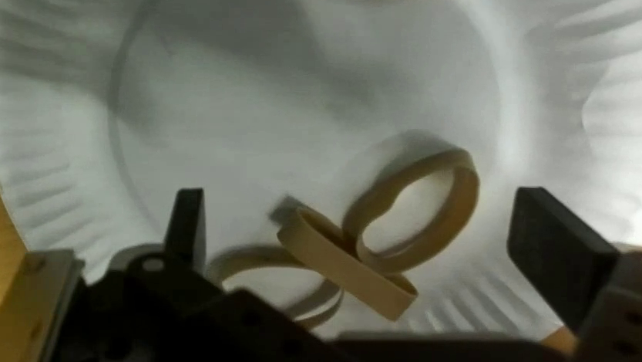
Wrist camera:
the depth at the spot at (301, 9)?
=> 7.1 in
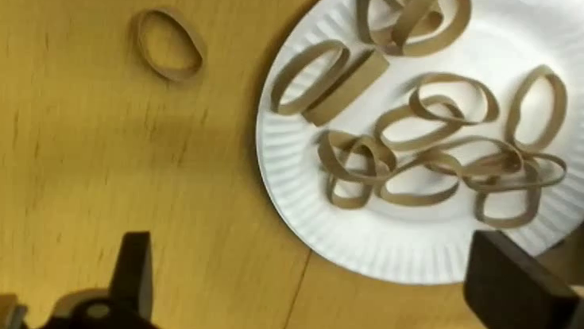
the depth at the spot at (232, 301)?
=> 18.2 in
